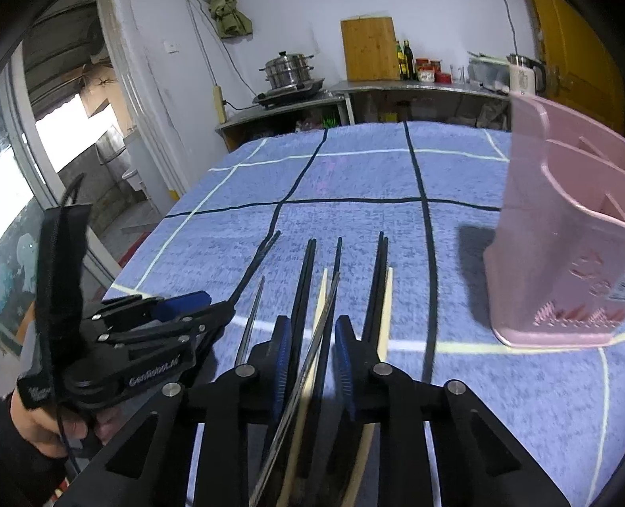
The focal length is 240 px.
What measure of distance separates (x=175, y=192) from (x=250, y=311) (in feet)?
4.341

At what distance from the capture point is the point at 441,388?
0.066 m

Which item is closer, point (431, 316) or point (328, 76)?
point (431, 316)

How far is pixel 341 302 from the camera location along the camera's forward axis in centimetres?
17.7

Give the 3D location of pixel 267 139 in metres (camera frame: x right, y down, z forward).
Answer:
(-0.107, -0.273, 0.533)

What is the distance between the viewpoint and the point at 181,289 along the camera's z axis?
0.756 ft

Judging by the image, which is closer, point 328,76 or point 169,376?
point 169,376

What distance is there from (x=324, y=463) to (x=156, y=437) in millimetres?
103

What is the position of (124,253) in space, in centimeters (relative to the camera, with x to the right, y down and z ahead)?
(-174.6, -2.4, 178.7)

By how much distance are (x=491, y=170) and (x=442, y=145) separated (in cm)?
10.1

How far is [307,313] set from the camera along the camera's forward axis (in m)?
0.177

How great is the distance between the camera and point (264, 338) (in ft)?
0.559

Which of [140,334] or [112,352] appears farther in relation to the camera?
[140,334]

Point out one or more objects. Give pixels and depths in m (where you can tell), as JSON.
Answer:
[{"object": "cream stick", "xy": [386, 297], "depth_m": 0.168}, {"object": "pink utensil holder", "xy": [562, 255]}]

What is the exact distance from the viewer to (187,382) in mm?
148

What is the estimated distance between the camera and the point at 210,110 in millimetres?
1095

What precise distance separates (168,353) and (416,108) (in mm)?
1519

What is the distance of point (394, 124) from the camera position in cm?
42.2
